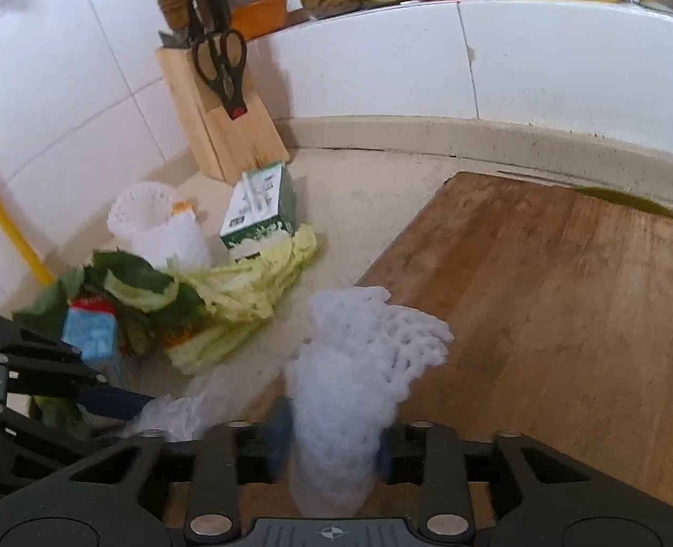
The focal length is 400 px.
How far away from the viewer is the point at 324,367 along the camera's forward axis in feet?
0.43

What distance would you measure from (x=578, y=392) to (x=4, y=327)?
0.30 metres

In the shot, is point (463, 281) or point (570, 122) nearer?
point (463, 281)

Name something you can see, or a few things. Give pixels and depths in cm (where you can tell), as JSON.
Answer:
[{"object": "white foam net", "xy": [376, 337]}, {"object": "plastic bag", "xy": [172, 413], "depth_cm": 19.1}, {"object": "wooden cutting board", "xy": [575, 300], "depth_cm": 19.5}, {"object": "knife block", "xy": [226, 128], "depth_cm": 45.6}]

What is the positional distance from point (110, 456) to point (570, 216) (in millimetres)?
292

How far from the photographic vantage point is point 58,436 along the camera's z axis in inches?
5.05

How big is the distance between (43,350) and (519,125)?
425mm

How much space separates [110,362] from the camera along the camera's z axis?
219mm

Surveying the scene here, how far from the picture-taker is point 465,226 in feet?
0.89

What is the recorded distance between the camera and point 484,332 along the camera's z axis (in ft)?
0.65

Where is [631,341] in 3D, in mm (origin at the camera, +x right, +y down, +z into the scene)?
(153, 31, 163)

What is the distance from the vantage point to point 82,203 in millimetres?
501

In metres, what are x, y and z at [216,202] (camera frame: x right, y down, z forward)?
(-0.152, -0.092, 0.492)

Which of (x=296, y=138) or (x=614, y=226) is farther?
(x=296, y=138)

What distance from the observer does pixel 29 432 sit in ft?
0.39

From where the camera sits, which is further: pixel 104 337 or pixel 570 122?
pixel 570 122

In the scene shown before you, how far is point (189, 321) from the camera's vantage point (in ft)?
0.89

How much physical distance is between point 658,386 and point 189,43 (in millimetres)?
501
